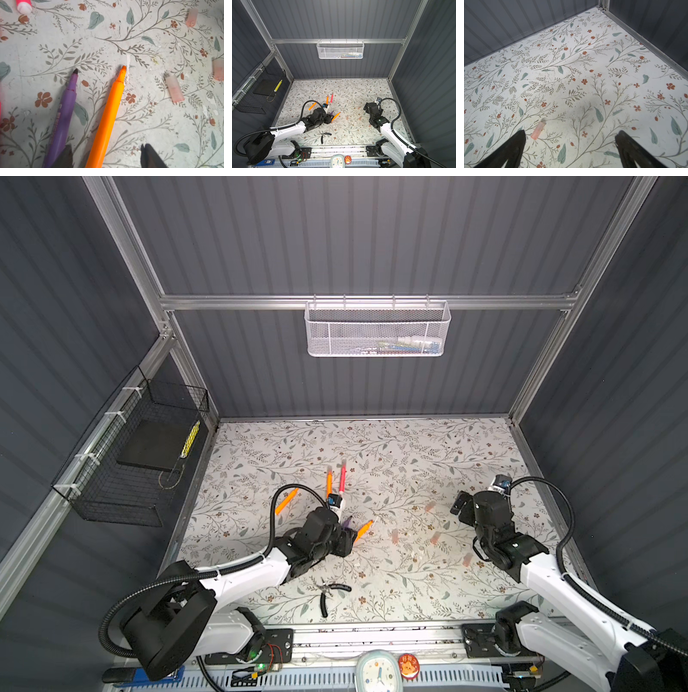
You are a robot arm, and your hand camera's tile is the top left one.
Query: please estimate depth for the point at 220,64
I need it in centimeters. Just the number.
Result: 24.8
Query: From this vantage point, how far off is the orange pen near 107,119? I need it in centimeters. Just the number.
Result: 15.2
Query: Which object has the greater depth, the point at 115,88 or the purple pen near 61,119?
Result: point at 115,88
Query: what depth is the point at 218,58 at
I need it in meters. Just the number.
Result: 0.254
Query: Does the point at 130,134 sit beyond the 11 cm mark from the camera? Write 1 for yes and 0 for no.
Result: 1
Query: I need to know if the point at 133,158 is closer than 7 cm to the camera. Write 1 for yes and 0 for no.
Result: 0
